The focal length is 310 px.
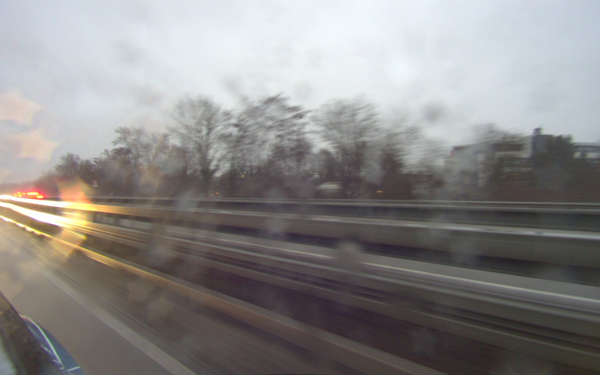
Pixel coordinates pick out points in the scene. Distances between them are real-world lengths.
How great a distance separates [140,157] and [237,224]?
1723 inches

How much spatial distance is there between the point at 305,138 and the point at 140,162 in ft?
94.1

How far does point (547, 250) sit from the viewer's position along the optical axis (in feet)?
6.62

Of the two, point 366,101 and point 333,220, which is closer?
point 366,101

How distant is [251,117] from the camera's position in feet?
9.01

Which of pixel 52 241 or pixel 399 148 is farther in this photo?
pixel 399 148

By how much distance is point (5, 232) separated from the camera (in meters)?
12.1

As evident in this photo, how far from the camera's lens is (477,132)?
35255mm

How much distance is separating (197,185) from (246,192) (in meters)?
9.43

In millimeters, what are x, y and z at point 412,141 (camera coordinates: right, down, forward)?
(8180, -3045, 21760)

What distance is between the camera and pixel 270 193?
27.5 meters

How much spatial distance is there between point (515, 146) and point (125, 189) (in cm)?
5670

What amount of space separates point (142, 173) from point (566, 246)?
50767mm

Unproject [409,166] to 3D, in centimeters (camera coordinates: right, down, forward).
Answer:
(766, -134, 2098)

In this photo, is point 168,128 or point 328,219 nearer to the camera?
point 328,219

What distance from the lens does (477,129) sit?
115 ft

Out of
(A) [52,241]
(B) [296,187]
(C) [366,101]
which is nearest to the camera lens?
(C) [366,101]

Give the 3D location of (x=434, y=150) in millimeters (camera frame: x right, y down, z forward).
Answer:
(8832, -2225, 19812)

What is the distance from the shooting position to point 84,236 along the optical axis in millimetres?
9411

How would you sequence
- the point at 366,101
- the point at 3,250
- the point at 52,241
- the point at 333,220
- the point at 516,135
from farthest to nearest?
the point at 516,135
the point at 52,241
the point at 3,250
the point at 333,220
the point at 366,101

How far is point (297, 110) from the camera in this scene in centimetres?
205

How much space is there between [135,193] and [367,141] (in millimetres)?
40554

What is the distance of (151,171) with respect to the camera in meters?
47.2
